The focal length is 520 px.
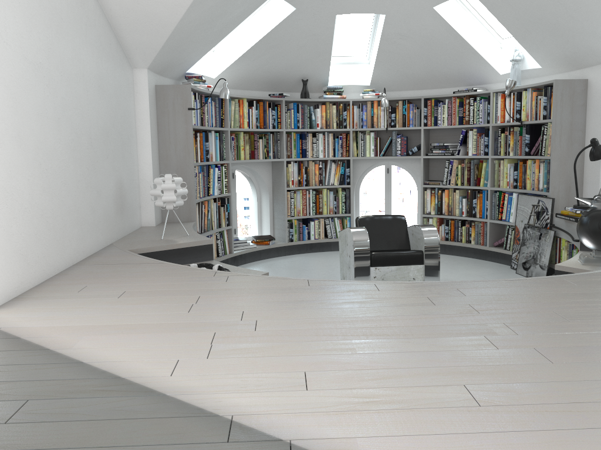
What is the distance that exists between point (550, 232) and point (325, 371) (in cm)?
436

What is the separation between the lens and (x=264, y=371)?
5.51ft

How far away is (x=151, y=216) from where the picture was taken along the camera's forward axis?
4.97 m

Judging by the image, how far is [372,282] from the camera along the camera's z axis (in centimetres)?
277

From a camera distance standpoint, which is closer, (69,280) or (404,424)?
(404,424)

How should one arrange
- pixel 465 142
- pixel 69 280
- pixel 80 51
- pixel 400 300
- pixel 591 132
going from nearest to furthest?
pixel 400 300
pixel 69 280
pixel 80 51
pixel 591 132
pixel 465 142

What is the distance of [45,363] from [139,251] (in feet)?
6.95

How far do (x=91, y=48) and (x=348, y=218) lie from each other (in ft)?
13.8

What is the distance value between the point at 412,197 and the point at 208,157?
27632 millimetres

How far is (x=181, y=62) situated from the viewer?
5306 millimetres

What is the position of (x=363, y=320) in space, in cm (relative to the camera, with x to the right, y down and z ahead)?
(26, 46, 216)

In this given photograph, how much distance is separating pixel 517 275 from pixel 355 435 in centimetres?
486

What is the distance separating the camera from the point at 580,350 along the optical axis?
1804 millimetres

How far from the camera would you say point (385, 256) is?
189 inches

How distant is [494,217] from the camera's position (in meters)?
6.26

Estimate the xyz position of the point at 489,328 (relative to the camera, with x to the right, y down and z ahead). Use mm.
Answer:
(740, 467, 2039)

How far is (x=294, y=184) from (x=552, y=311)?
4854 mm

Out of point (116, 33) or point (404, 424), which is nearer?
point (404, 424)

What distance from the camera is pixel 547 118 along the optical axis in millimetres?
5414

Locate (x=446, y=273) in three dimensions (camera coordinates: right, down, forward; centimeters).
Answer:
(161, 71, 576)

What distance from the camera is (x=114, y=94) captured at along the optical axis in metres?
4.23

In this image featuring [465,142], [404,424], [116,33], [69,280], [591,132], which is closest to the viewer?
[404,424]

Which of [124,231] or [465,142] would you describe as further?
[465,142]
